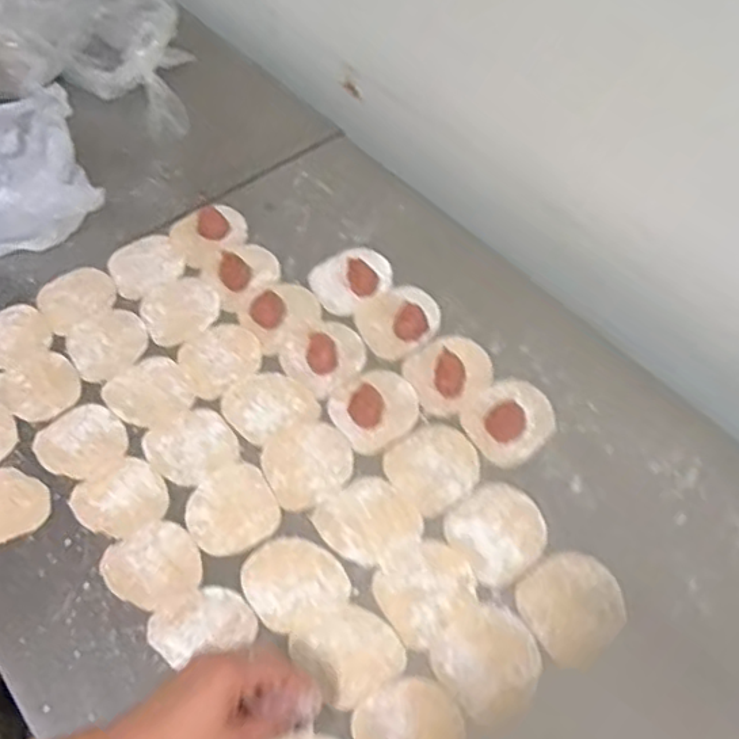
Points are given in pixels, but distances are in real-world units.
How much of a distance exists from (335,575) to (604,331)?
1.556 ft

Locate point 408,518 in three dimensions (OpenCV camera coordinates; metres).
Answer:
(0.032, 0.126, 0.637)

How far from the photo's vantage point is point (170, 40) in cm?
97.4

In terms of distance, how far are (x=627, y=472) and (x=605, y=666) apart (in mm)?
174

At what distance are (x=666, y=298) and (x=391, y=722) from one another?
1.873 ft

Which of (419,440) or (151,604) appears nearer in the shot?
(151,604)

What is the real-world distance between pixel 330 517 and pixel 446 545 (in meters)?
0.099

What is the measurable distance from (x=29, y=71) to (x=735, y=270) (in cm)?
84.9

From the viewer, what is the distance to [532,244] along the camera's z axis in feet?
3.096

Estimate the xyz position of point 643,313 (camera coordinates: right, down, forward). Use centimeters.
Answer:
(30.1, -5.7, 89.9)

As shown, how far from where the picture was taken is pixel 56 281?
0.782 m

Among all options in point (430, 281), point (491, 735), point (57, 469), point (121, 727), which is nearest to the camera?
point (121, 727)

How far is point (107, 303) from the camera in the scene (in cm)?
76.6

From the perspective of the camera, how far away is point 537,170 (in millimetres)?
936

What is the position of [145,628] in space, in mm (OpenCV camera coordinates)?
(-175, 203, 568)

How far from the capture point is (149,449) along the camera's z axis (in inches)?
26.36

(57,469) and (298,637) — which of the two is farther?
(57,469)

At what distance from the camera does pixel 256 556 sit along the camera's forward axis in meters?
0.611

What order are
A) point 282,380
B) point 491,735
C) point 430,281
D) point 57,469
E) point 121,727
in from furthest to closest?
point 430,281, point 282,380, point 57,469, point 491,735, point 121,727

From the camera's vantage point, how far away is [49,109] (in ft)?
2.521

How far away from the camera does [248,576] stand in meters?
0.598

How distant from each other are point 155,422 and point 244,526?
13.9 cm

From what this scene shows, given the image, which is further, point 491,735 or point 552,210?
point 552,210
